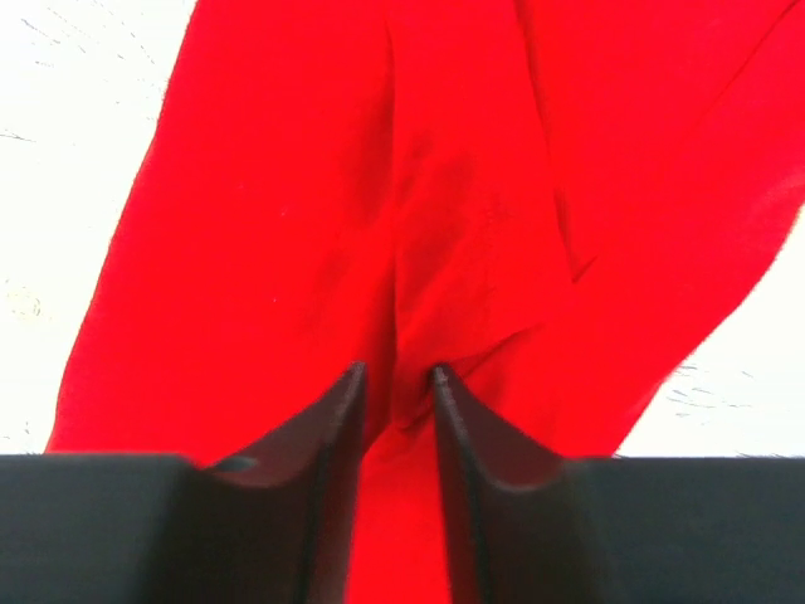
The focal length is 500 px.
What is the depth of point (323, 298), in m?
0.16
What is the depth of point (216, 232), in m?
0.17
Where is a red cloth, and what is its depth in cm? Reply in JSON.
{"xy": [530, 194], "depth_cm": 14.2}
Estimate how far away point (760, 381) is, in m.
0.17
